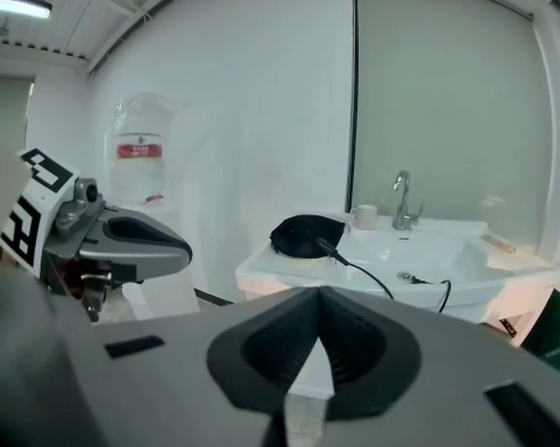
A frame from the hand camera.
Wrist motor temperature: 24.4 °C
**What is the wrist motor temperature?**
The wrist motor temperature is 24.4 °C.

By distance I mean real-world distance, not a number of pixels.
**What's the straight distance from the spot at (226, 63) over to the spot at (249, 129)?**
It comes to 0.469 metres.

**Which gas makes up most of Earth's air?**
Nitrogen makes up most of Earth's air.

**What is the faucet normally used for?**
It is used to run water into the sink.

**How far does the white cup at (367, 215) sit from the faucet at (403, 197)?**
Close to 0.179 metres.

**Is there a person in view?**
No, there is nobody in view.

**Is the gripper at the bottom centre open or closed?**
Closed, with its tips together.

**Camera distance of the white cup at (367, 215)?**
It's roughly 0.655 metres from the lens.

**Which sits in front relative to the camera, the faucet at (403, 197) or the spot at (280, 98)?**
The faucet at (403, 197) is in front.

